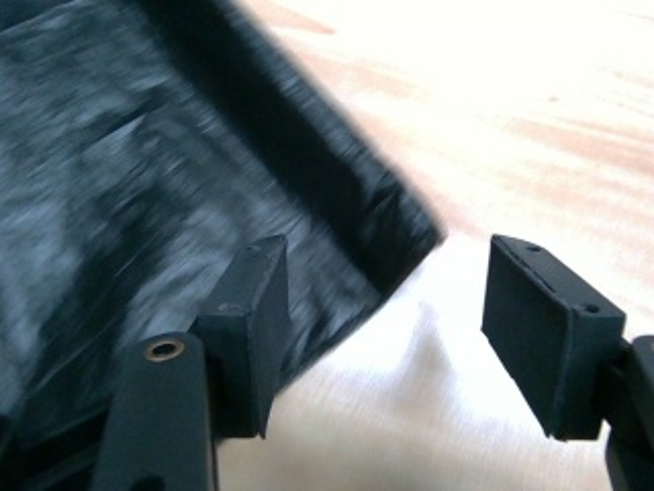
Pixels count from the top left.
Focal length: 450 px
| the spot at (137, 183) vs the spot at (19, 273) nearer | the spot at (19, 273) |
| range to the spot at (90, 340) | 11.9 centimetres |
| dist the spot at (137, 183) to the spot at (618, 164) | 16.4 centimetres |
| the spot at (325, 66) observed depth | 15.8 centimetres |
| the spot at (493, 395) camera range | 12.3 centimetres |
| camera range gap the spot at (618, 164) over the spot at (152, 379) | 8.4 centimetres |
